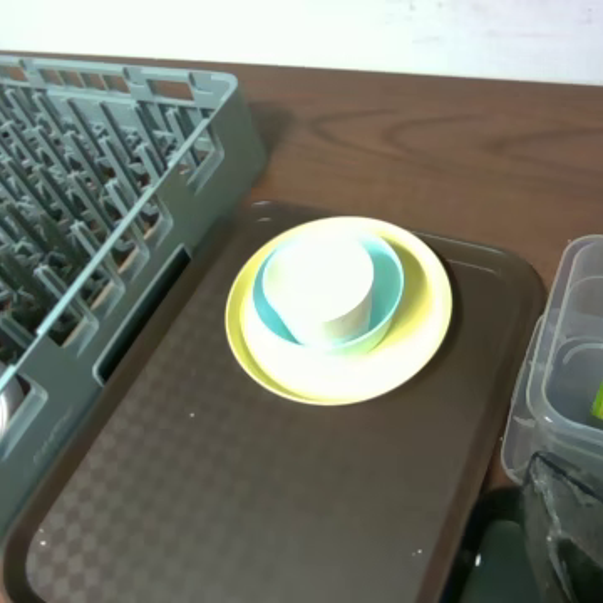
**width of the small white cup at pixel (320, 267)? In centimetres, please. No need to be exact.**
7 cm

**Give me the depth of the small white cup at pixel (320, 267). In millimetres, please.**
381 mm

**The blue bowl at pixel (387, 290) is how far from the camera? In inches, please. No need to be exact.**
16 in

